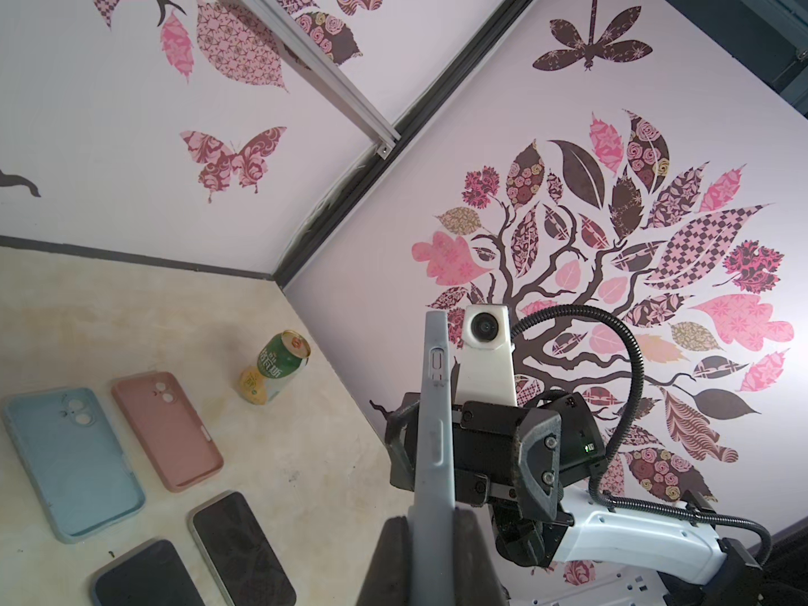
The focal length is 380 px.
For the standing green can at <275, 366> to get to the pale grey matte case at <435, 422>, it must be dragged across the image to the right.
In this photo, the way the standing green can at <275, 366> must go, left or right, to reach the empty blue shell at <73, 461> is left.
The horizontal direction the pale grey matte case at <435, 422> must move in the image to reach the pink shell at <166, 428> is left.
